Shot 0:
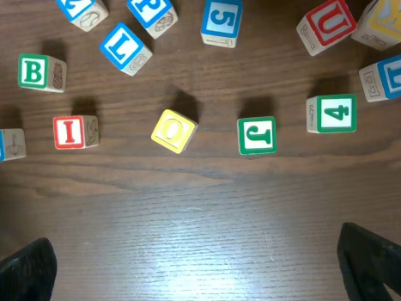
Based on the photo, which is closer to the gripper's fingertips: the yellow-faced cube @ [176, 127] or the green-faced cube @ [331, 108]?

the yellow-faced cube

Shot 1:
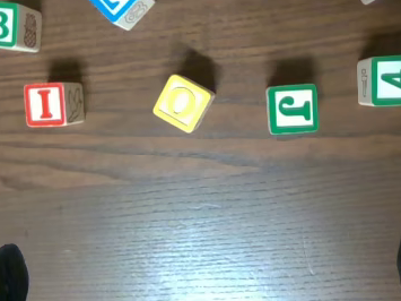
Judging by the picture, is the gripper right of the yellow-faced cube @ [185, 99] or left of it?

right

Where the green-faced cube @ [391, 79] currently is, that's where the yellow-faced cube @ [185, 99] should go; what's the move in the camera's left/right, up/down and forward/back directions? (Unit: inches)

right by 4.9 in, up by 0.4 in and back by 0.7 in

